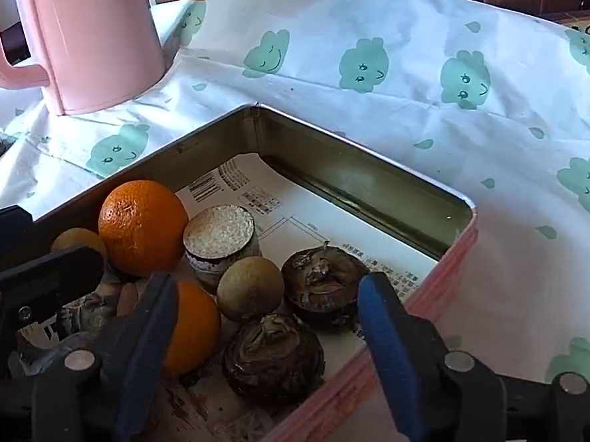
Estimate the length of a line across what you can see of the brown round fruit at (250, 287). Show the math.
Real span ~ 2.9 cm
Edge pixels: (215, 299), (282, 277)
Apparent span = sqrt((282 - 215)**2 + (299 - 277)**2) = 71 px
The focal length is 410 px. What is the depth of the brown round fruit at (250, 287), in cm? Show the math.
Depth = focal length * real span / apparent span = 410 * 2.9 / 71 = 16.7 cm
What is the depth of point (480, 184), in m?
0.223
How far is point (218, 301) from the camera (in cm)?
16.2
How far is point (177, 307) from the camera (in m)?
0.109
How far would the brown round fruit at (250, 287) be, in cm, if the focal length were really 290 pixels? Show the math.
Depth = focal length * real span / apparent span = 290 * 2.9 / 71 = 11.8 cm
